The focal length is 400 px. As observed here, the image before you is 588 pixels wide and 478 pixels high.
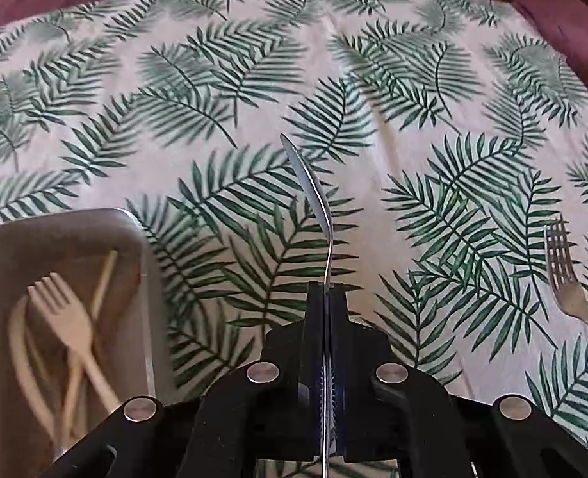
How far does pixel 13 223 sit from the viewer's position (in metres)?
0.204

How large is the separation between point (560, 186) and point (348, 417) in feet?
1.151

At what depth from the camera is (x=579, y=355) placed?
0.233 m

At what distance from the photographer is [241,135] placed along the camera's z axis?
32.0 centimetres

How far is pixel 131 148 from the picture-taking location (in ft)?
1.010

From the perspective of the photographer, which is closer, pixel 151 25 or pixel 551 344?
pixel 551 344

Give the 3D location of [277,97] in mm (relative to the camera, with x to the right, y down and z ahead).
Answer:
(-17, -129, 345)

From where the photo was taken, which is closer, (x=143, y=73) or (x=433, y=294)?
(x=433, y=294)

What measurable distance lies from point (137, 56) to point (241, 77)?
13.0 cm

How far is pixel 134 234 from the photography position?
22.3 centimetres

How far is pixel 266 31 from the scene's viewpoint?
402mm

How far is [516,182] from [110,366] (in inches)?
13.94

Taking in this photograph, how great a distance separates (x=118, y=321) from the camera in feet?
0.768

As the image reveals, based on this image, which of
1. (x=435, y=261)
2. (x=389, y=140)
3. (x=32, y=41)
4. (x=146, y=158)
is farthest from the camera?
(x=32, y=41)

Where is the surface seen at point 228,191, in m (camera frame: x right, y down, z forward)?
(-0.049, -0.035, 0.291)

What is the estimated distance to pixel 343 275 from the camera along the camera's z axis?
0.262 metres

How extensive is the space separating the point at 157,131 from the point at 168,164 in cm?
4.2

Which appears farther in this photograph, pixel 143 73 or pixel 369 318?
pixel 143 73

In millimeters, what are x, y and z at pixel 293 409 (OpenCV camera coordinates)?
(-1, 36, 78)

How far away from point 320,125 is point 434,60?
0.611 ft

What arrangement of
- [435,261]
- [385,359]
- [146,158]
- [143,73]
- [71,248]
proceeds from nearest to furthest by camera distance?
[385,359]
[71,248]
[435,261]
[146,158]
[143,73]

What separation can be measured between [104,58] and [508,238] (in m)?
0.440

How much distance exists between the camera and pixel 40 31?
40.2cm
